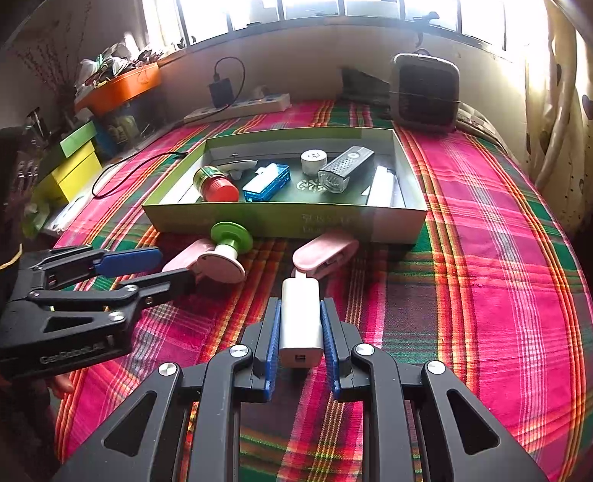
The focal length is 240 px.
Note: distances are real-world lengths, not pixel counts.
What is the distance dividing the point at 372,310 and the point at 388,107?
447 millimetres

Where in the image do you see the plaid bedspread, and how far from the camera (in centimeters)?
[491,276], 13.3 centimeters

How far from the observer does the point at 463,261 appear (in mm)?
147

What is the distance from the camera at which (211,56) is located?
1.463 ft

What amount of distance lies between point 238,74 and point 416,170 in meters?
0.51

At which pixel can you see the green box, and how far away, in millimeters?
(284, 218), 168 millimeters

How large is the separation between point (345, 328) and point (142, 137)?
2.290 feet

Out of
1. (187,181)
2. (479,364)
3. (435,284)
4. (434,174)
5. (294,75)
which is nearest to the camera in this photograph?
(479,364)

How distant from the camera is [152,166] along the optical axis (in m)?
0.34

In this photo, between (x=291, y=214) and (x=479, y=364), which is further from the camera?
(x=291, y=214)

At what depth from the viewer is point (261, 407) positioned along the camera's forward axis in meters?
0.10

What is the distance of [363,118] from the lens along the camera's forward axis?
14.61 inches

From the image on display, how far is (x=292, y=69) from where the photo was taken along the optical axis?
0.45m

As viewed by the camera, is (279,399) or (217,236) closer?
(279,399)

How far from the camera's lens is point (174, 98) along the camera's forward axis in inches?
21.23

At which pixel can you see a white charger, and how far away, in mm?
[300,322], 102 mm

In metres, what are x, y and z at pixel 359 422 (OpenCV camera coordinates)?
(0.032, 0.093, 0.091)

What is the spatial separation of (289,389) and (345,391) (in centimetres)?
5.9

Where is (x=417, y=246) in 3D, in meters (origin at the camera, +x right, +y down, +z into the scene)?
(0.093, 0.004, 0.164)

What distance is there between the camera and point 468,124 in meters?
0.32
